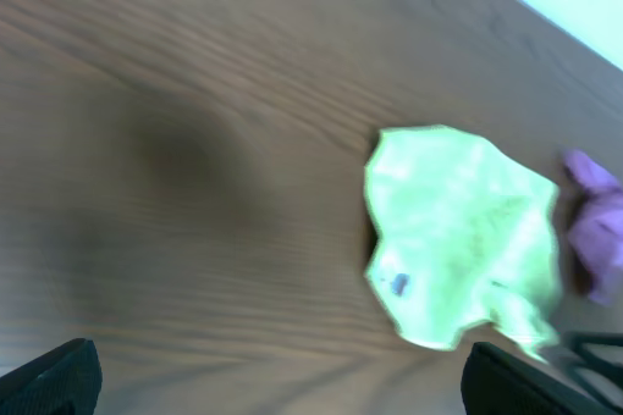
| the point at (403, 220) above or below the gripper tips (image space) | Above. |
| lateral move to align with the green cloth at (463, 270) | Right: 0.18 metres. |
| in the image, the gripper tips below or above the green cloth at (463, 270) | Below. |
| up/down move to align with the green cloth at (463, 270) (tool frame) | Down: 0.14 metres. |
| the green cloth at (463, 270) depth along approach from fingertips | 0.26 metres. |
